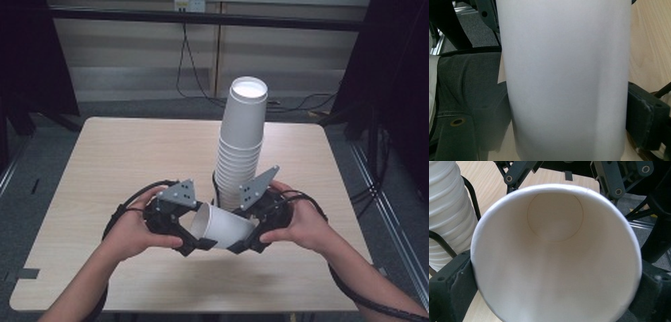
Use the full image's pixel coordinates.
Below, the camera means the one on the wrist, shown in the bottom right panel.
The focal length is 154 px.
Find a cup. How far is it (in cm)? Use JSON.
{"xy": [555, 259], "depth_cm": 13.3}
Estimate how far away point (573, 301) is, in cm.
9.9
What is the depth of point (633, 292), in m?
0.069
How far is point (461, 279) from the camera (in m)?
0.068
